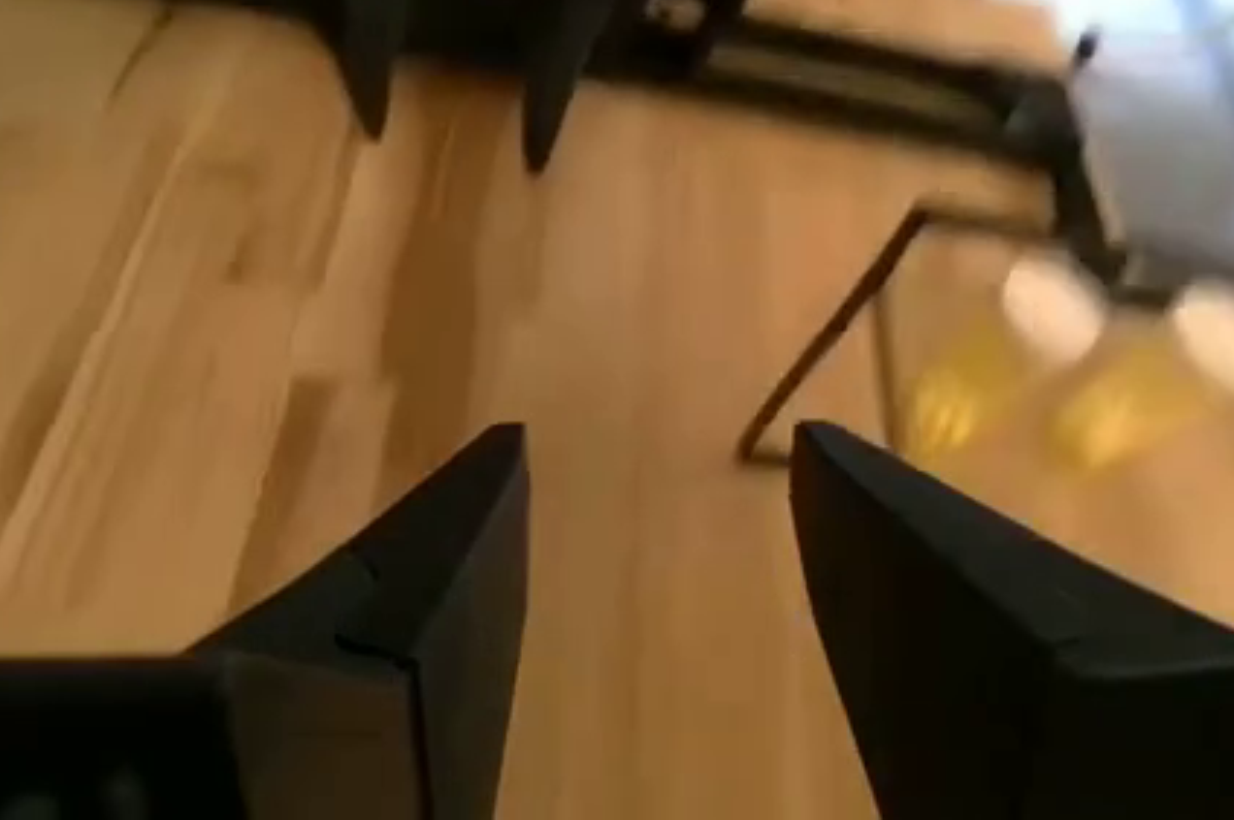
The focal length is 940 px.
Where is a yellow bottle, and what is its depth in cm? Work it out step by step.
Location: (1191, 364)
Opposite edges: (1127, 345), (1195, 421)
Size in the image = √((1195 − 1127)² + (421 − 345)²) = 102 px
Actual size ≈ 2.8 cm
Depth = focal length × actual size / size in the image = 940 × 2.8 / 102 = 25.8 cm
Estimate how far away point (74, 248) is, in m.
0.425
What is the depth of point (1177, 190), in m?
1.931
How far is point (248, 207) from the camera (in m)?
0.455
